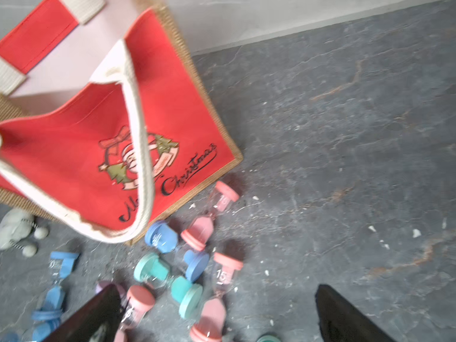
The approach-axis offset between the TCP and the pink hourglass seen at [209, 319] is 100 mm.
For alignment with the pink hourglass seen at [209, 319], the direction of travel is left.
